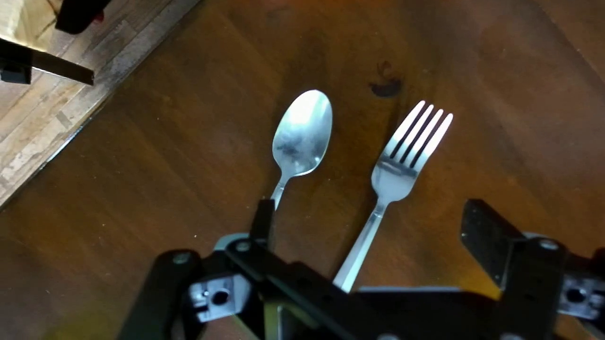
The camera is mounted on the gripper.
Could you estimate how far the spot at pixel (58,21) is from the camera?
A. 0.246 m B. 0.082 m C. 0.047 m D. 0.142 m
A
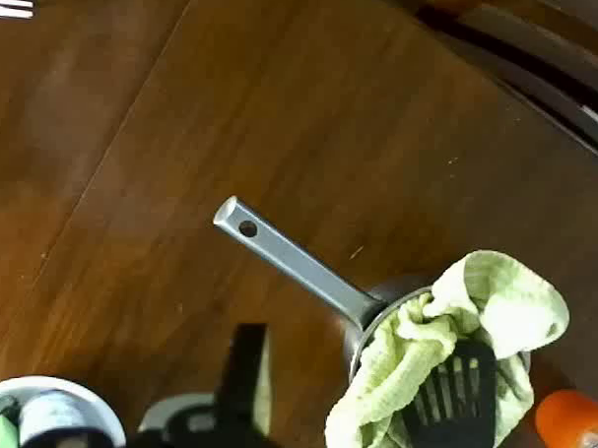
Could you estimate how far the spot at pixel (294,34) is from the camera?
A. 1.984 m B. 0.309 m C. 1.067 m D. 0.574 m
D
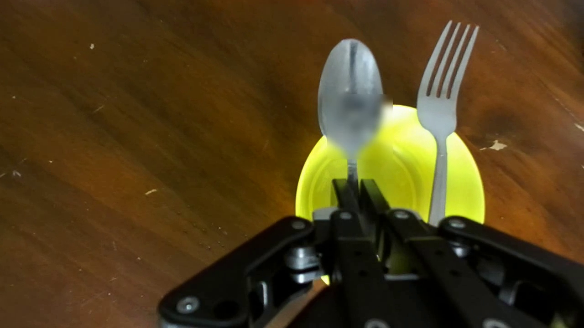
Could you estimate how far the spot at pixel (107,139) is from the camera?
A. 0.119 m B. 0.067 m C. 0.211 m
C
